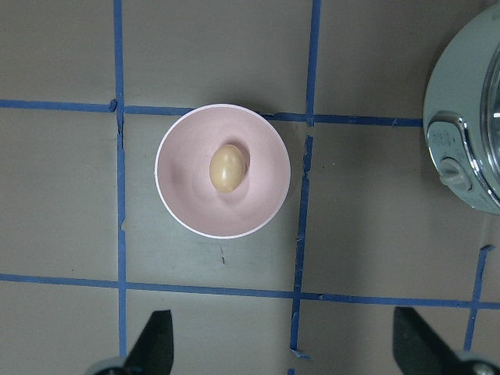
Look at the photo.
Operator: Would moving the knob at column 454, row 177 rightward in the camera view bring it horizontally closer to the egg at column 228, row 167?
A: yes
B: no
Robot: B: no
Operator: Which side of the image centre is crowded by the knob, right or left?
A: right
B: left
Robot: A: right
